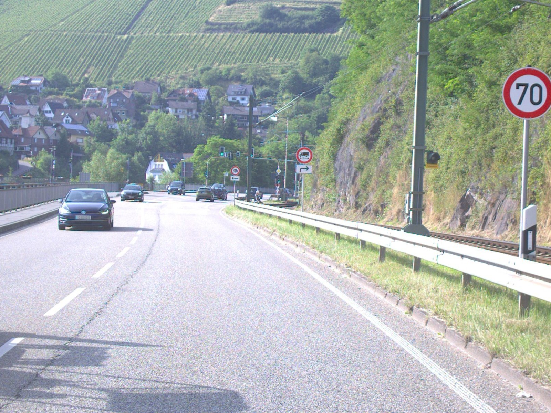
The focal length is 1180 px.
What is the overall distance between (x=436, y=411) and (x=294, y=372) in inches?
75.8

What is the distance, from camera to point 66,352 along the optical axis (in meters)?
10.9

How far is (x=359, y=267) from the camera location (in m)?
20.6

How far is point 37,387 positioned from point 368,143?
65504 mm

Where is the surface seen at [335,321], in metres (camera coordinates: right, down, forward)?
(0.69, 1.30, 13.38)

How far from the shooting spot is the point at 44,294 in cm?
1653

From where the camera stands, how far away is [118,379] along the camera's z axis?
936cm

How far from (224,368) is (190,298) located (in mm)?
6141

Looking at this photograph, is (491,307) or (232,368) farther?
(491,307)

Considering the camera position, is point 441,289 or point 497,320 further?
point 441,289

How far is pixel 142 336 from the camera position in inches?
470

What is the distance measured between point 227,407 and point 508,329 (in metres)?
3.41

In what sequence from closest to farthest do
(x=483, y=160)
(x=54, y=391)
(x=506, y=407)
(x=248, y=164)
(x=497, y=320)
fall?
(x=506, y=407), (x=54, y=391), (x=497, y=320), (x=483, y=160), (x=248, y=164)

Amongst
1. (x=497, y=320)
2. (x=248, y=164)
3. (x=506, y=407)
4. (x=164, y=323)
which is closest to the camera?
(x=506, y=407)

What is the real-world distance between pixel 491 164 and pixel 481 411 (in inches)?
1614

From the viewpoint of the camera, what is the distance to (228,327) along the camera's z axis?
1286cm

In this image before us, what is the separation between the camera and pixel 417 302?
14288 mm

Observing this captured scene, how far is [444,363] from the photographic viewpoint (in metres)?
10.2

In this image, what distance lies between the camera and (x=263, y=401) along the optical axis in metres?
8.36

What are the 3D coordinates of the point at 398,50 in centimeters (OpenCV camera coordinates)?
(822, -1034, 7846)

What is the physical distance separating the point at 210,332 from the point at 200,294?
14.8ft

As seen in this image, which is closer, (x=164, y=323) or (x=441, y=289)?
(x=164, y=323)

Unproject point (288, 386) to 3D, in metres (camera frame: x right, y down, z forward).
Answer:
(0.10, 1.37, 9.07)
